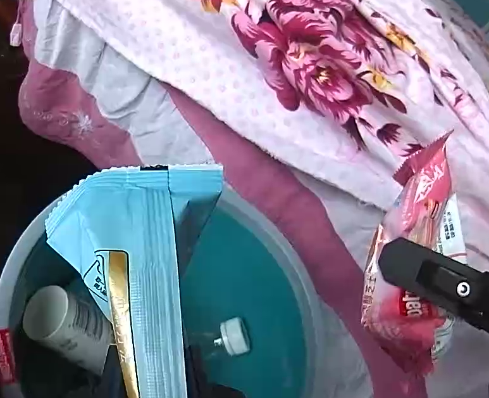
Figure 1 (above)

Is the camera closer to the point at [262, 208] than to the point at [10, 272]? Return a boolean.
False

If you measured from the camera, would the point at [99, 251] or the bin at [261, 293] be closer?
point at [99, 251]

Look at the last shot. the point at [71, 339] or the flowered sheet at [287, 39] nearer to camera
point at [71, 339]

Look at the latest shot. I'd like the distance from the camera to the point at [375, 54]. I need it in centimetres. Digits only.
30.6

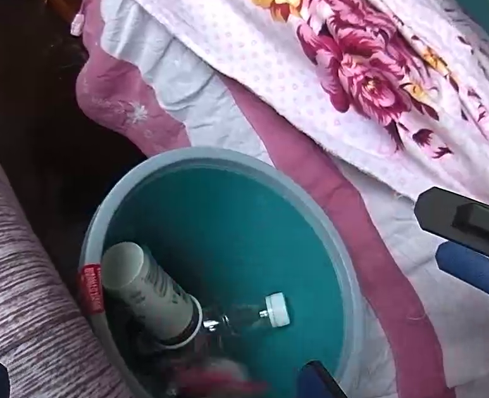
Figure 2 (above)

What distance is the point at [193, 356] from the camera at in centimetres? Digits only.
36.0

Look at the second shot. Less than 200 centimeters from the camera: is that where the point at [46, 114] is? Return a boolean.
True

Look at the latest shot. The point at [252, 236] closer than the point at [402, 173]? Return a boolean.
False

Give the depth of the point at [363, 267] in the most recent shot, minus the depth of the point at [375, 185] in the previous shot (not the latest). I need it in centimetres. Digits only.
10.5

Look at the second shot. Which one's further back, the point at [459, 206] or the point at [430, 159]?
point at [430, 159]

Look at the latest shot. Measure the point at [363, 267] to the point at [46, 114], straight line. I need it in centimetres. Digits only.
79.1

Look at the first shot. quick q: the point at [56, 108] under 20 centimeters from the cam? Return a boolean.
False

